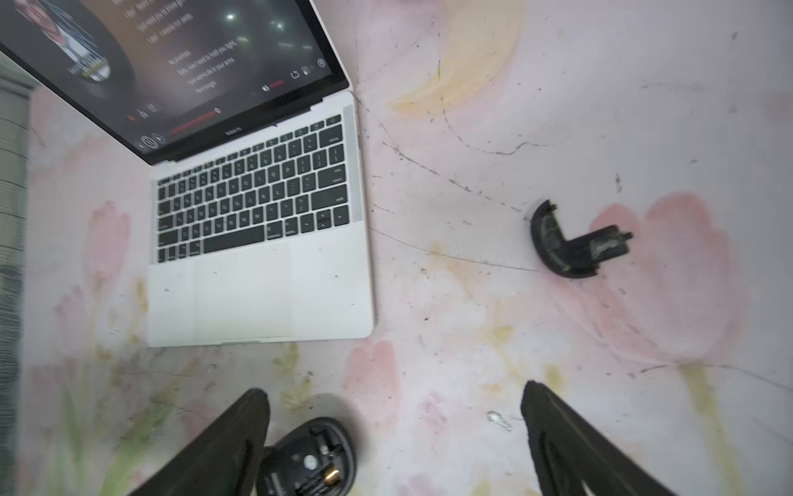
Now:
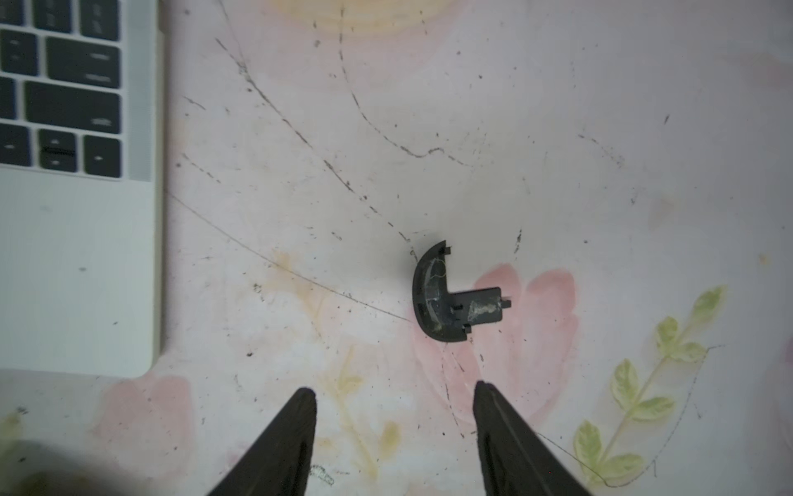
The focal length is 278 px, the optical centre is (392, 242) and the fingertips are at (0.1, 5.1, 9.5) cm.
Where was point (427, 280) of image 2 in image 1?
[544, 234]
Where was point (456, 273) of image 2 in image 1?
[568, 223]
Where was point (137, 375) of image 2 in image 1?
[364, 337]
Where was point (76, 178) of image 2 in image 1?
[331, 230]
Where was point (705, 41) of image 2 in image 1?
out of view
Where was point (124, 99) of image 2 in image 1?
[347, 185]
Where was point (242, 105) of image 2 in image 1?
[398, 168]
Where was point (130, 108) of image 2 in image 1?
[350, 188]
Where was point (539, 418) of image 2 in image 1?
[726, 347]
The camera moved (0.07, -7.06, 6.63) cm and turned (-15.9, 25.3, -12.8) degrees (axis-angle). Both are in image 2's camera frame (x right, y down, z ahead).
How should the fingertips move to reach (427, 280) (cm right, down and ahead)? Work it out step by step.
Same point in image 1: (544, 234)
Lens distortion: small
With the camera's turn undone = (544, 234) rotated by (15.9, -25.3, 12.8) degrees = (417, 178)
Parallax in y = 178 - 280 = -102 px
Pixels from centre = 178 - 242 = -64 px
Depth = (focal length * move down - pixels from centre * move ahead) / parallax = (278 * (-7.06) - (-64) * 6.63) / (-102) = (-1962.68 - (-424.32)) / (-102) = -1538.36 / (-102) = 15.1 cm
Right of the camera ≈ 1.9 cm
Down from the camera ≈ 1.9 cm
From the fingertips = (right, down, depth) - fingertips = (1.9, 1.9, 15.1) - (0.1, 5.1, 9.5) = (1.8, -3.2, 5.6) cm
Between the fingers? no
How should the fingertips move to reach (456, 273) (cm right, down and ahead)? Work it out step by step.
Same point in image 1: (568, 223)
Lens distortion: small
With the camera's turn undone = (568, 223) rotated by (15.9, -25.3, 12.8) degrees = (438, 174)
Parallax in y = 174 - 273 = -99 px
Pixels from centre = 174 - 242 = -68 px
Depth = (focal length * move down - pixels from centre * move ahead) / parallax = (278 * (-7.06) - (-68) * 6.63) / (-99) = (-1962.68 - (-450.84)) / (-99) = -1511.84 / (-99) = 15.3 cm
Right of the camera = (x - centre x) * depth / focal length = (456 - 392) * 15.3 / 278 = 3.5 cm
Down from the camera = (y - centre y) * depth / focal length = (273 - 242) * 15.3 / 278 = 1.7 cm
From the fingertips = (right, down, depth) - fingertips = (3.5, 1.7, 15.3) - (0.1, 5.1, 9.5) = (3.4, -3.4, 5.8) cm
Between the fingers? no
